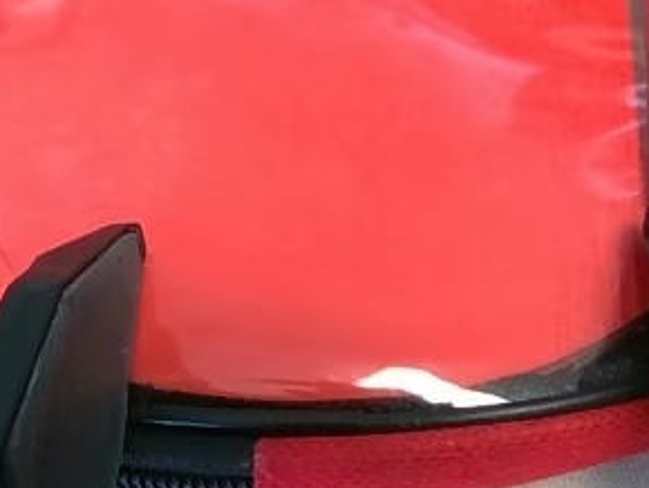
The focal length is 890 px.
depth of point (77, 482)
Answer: 9.4cm.
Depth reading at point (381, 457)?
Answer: 11.5cm.
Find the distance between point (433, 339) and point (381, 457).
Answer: 1.9cm.
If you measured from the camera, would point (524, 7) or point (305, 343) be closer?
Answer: Point (305, 343).
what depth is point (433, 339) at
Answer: 12.5cm.
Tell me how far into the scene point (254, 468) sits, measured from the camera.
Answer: 11.5cm.
